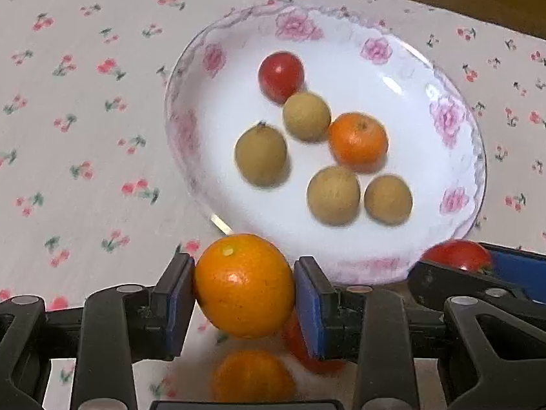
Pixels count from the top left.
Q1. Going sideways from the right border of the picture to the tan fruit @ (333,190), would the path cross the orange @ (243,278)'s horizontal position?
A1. no

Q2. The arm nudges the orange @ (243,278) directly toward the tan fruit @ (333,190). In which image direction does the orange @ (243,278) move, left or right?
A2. right

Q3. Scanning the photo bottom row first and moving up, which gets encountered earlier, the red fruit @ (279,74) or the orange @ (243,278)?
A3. the orange

